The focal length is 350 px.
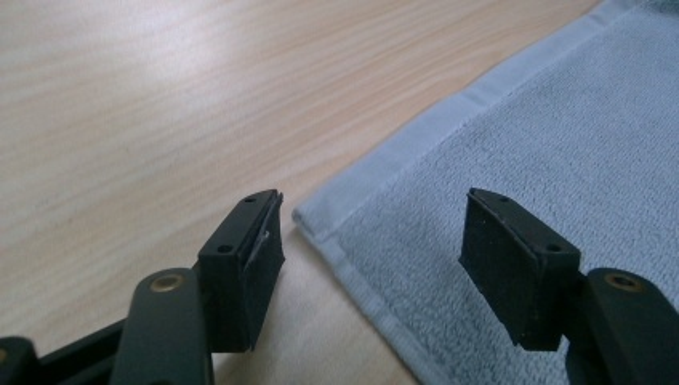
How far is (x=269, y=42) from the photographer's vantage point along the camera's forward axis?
170 millimetres

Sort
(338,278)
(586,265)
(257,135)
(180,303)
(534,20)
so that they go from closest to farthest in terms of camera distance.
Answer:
(180,303)
(338,278)
(586,265)
(257,135)
(534,20)

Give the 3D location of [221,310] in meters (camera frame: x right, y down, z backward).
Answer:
(-0.023, 0.023, -0.069)

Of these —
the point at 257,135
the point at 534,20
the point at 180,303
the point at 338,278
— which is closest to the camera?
the point at 180,303

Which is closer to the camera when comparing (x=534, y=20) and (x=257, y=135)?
(x=257, y=135)

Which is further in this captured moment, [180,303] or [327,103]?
[327,103]

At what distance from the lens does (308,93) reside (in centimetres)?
15.7

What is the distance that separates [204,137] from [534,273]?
0.393 ft

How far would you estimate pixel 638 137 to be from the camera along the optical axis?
6.58 inches

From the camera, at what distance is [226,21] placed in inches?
6.83

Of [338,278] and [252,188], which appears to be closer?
[338,278]

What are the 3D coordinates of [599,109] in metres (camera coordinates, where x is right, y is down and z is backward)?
(0.133, -0.042, -0.176)

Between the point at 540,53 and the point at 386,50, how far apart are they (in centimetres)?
9.1

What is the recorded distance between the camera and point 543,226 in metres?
0.08

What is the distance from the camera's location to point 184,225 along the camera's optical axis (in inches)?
4.59

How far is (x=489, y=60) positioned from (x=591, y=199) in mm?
91

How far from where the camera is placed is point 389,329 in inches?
3.55

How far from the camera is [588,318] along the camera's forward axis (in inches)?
2.36

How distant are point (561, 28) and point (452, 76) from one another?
10.2 cm

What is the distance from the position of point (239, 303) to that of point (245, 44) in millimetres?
138

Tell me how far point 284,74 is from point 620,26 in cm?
21.9

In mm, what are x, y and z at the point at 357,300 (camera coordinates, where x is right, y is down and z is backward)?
(5, 29, -94)

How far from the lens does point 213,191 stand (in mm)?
125
